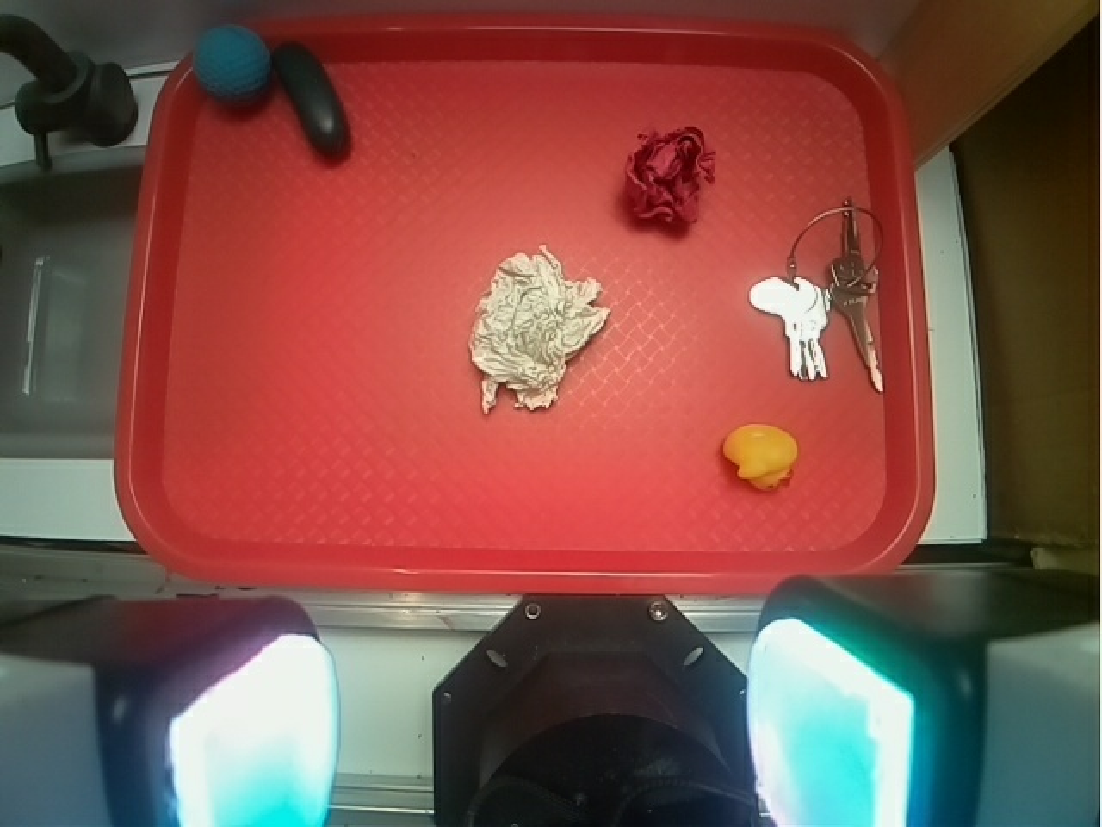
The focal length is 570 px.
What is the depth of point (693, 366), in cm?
29.7
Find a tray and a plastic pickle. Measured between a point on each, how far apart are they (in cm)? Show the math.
Tray: at (517, 560), depth ≈ 28.3 cm
Plastic pickle: at (312, 99), depth ≈ 29.3 cm
Difference in the image plane ≈ 26.5 cm
Depth difference = 29.3 - 28.3 = 1.0 cm
Straight-line distance = √(difference in the image plane² + depth difference²) = √(26.5² + 1.0²) = 26.5 cm
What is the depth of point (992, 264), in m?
0.296
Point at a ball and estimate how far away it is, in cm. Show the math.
Location: (233, 62)
Edges: (193, 64), (271, 64)
Size in the image = 271 - 193 = 78 px
Real size ≈ 4.1 cm
Depth = focal length · real size / size in the image = 570 · 4.1 / 78 = 30.0 cm
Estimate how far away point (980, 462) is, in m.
0.302
